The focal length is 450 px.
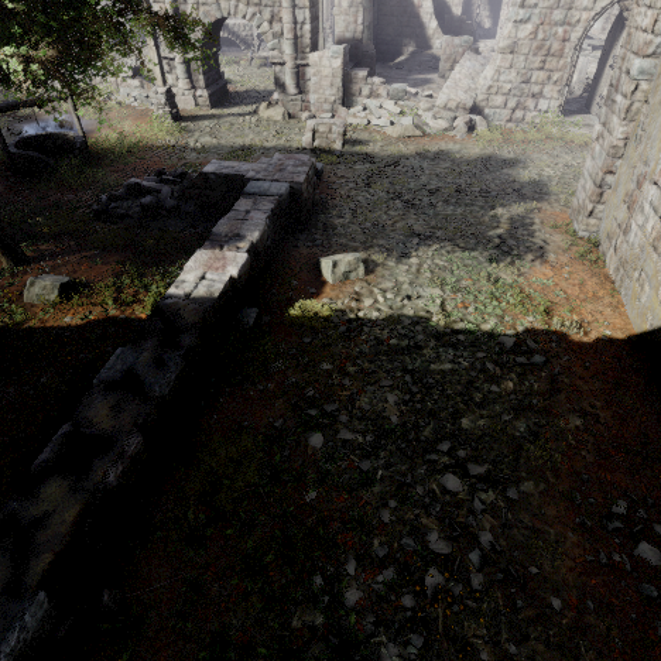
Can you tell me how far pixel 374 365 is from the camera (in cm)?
675

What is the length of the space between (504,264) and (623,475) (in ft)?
14.9

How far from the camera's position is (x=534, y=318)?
7.50 metres

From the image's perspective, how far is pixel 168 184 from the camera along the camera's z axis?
11.0 metres

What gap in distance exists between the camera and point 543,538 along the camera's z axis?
4.71 meters

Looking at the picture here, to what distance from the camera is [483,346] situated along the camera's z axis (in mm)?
6964

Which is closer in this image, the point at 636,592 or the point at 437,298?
the point at 636,592

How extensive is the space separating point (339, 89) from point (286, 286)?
41.0 feet

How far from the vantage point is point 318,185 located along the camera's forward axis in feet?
40.4

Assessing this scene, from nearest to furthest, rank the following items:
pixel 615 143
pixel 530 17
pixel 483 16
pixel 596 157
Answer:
pixel 615 143, pixel 596 157, pixel 530 17, pixel 483 16

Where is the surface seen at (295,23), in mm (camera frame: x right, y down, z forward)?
(-1281, -11648, 16311)

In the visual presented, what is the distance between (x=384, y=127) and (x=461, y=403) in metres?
13.7

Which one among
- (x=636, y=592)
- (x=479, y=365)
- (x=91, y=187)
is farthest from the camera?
(x=91, y=187)

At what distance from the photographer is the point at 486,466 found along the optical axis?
17.5 ft

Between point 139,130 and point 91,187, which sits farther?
point 139,130

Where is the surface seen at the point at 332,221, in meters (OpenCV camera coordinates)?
(0.08, -2.64, 10.62)

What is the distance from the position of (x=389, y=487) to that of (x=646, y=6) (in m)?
9.32

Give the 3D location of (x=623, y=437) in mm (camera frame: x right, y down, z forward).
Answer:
(3688, 1322, 5603)

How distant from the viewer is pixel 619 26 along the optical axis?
1490 centimetres

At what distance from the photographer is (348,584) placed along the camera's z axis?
4.37 metres

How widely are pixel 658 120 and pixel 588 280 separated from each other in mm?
2944

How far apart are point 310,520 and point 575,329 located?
511 centimetres

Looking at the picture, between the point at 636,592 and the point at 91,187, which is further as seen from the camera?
the point at 91,187
